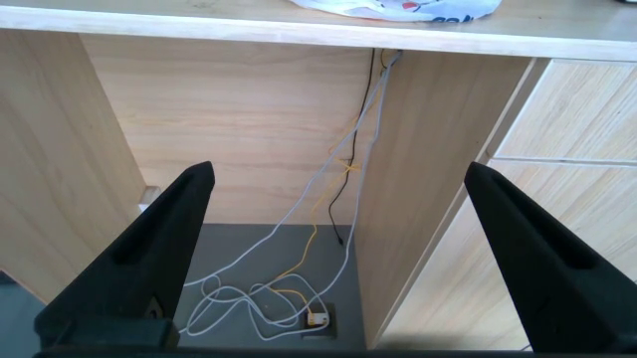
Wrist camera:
(1) Roughly how far is the floor located at (239, 248) from the spot at (387, 319) in the actual scene? Don't guess: give "null" if it isn't shown.
Solution: 59.2 centimeters
